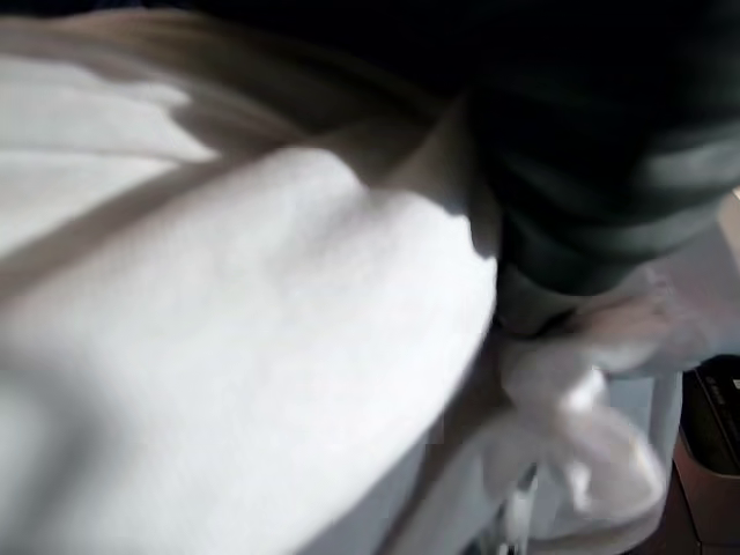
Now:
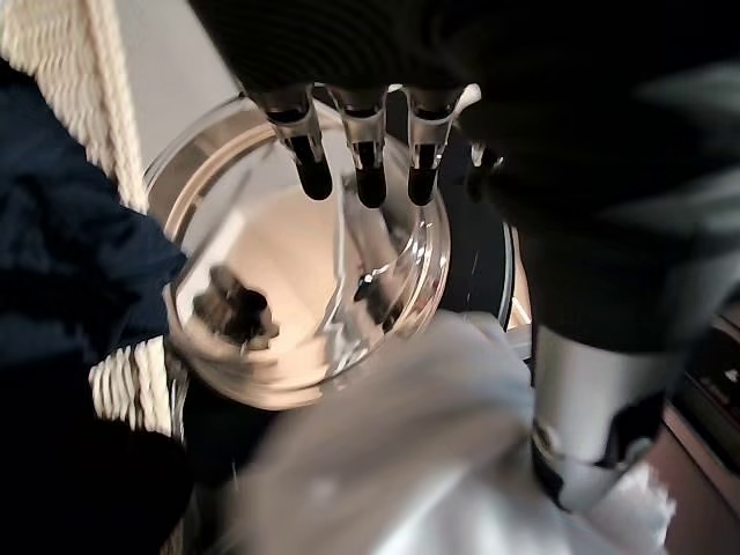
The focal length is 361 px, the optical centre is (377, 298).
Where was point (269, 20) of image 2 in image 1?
moved
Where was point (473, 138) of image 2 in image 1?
on the gripper
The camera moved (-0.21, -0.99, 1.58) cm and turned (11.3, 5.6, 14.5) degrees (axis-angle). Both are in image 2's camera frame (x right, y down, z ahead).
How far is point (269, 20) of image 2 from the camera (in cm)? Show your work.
Same point in image 1: it moved, so can't triangulate
Depth: about 6.3 cm
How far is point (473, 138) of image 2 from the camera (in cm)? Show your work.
Same point in image 1: it moves with the camera, so can't triangulate
Depth: about 6.2 cm
